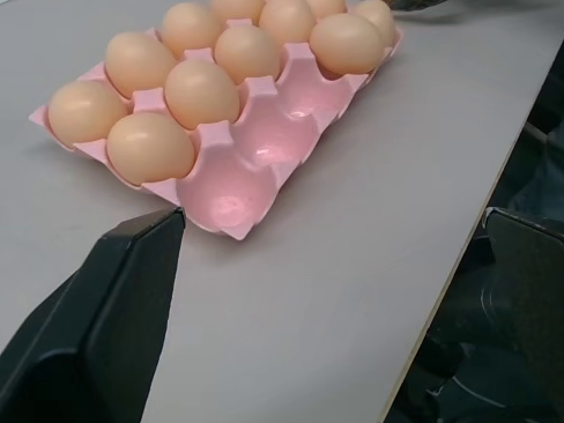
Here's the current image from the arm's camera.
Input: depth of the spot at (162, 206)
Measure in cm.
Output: 24.7
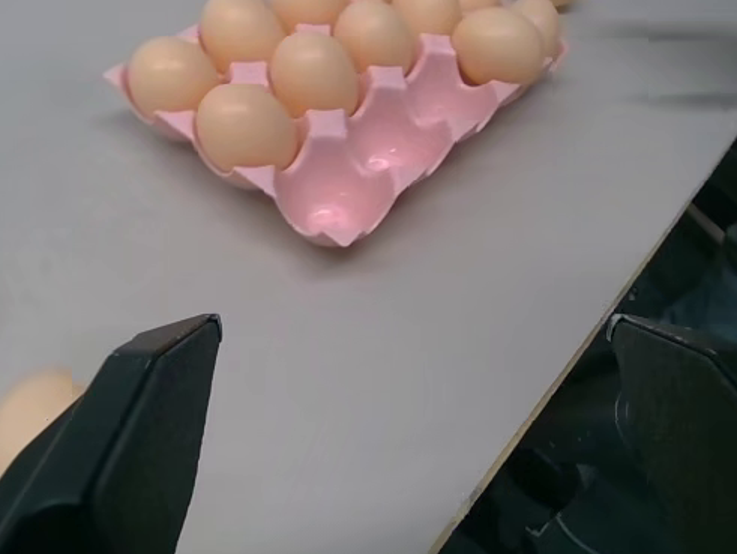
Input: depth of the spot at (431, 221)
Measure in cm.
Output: 27.8
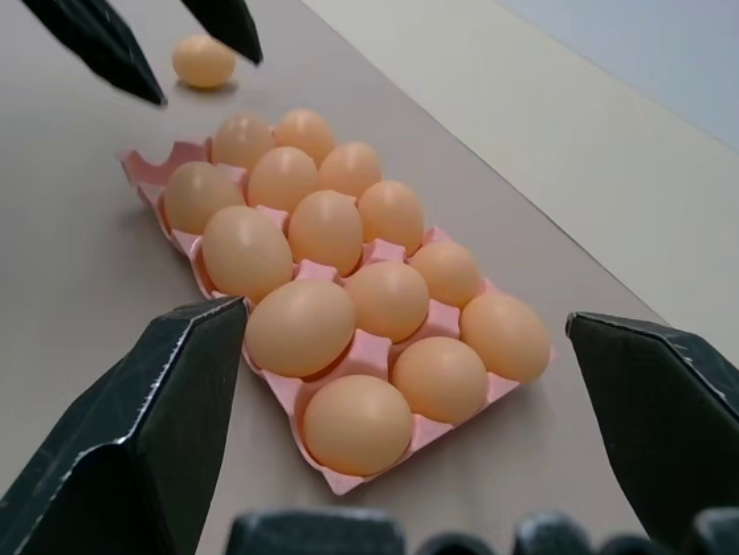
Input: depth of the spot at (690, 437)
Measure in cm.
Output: 6.6
